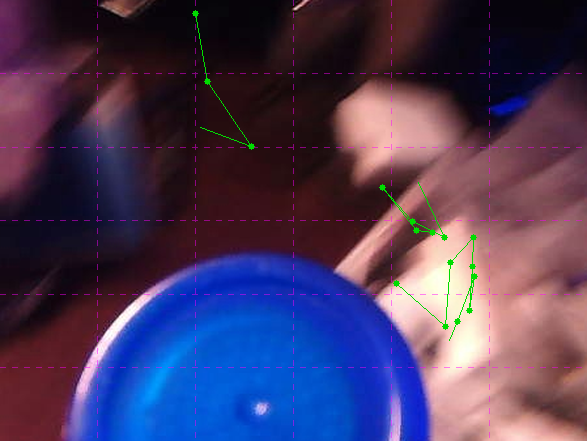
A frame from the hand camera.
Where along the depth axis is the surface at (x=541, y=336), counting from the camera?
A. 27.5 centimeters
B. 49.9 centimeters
A. 27.5 centimeters
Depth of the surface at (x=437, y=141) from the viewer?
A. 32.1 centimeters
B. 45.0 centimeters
B. 45.0 centimeters
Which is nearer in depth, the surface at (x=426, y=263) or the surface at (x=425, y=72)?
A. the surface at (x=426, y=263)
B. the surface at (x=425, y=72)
A. the surface at (x=426, y=263)
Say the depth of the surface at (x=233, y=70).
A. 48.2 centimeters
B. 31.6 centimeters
A. 48.2 centimeters
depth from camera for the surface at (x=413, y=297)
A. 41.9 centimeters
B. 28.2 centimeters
B. 28.2 centimeters
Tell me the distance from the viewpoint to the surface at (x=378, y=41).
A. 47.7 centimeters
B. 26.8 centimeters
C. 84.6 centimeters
A. 47.7 centimeters
